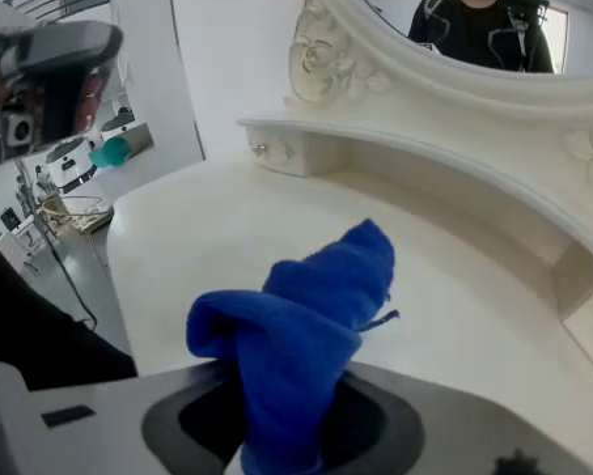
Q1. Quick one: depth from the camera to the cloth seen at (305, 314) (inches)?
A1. It's 2.7in away.

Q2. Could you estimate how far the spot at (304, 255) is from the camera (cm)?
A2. Looks like 18.7cm.

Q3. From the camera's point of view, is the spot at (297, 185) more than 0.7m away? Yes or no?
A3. No

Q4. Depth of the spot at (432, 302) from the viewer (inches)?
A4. It's 5.5in away.

